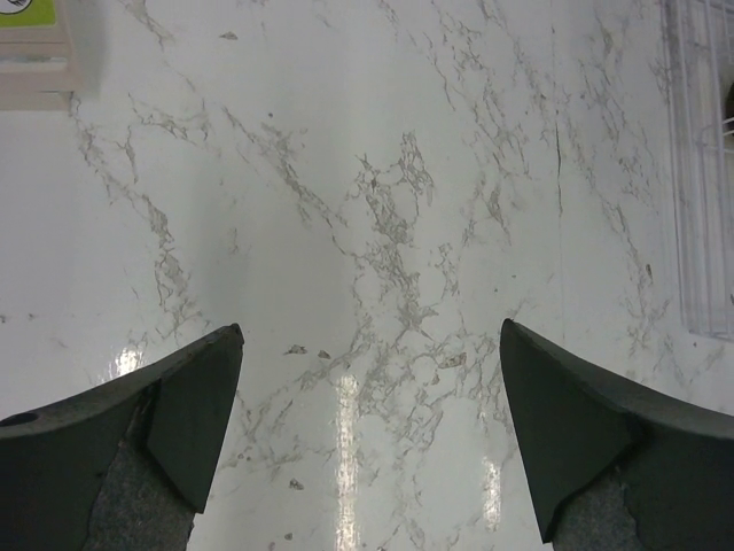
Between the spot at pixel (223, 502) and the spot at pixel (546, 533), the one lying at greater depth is the spot at pixel (223, 502).
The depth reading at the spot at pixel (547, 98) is 41.8 centimeters.
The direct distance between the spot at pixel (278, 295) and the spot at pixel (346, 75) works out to 17.9 centimeters.
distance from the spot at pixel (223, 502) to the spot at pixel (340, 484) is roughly 7.9 centimeters
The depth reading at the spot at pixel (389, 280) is 34.5 centimeters.
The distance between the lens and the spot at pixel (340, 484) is 31.8 centimeters.
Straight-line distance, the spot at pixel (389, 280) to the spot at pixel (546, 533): 24.4 centimeters.
